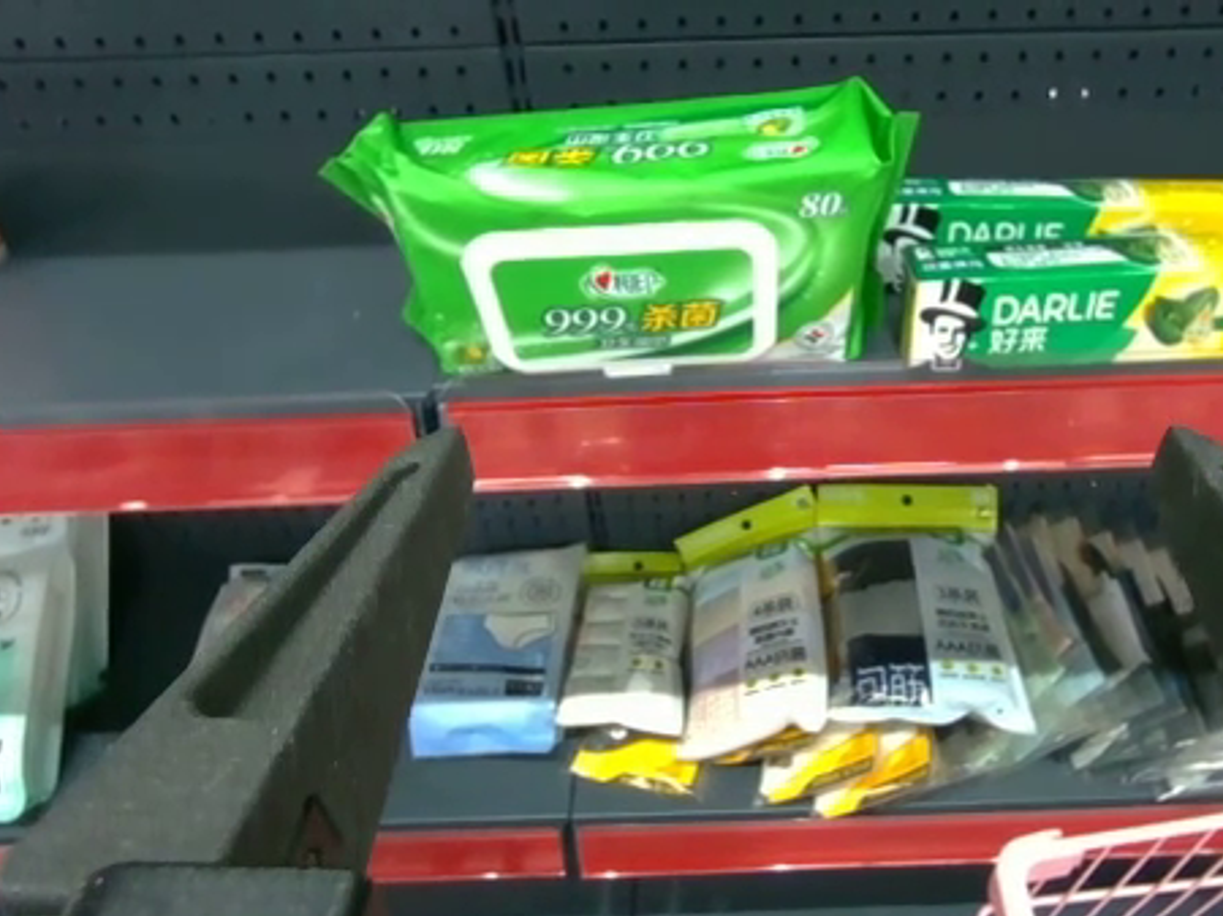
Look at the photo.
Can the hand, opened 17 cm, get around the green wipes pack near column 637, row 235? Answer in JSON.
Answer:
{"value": true}
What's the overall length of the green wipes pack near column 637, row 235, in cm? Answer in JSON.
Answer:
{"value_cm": 18}
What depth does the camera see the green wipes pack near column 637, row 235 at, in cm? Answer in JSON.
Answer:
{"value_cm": 32}
